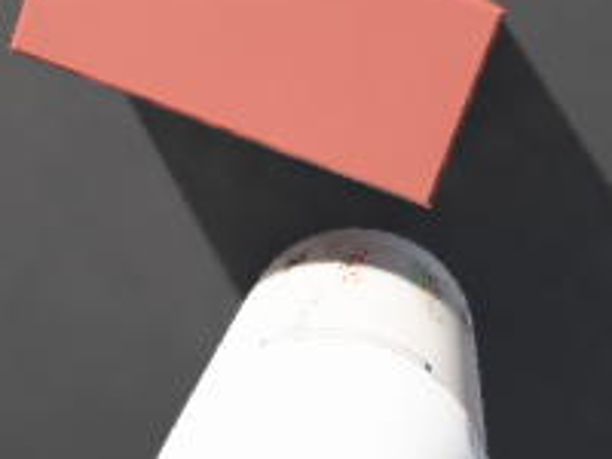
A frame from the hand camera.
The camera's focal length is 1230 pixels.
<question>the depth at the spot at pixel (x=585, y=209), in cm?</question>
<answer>29.2</answer>
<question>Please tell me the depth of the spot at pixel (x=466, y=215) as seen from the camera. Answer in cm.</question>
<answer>29.5</answer>
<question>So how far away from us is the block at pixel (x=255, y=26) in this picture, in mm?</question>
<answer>233</answer>
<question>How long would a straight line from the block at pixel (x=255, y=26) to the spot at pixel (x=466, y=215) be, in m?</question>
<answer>0.086</answer>
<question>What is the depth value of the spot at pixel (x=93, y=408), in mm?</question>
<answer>316</answer>
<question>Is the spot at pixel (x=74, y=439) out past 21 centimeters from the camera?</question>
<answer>Yes</answer>
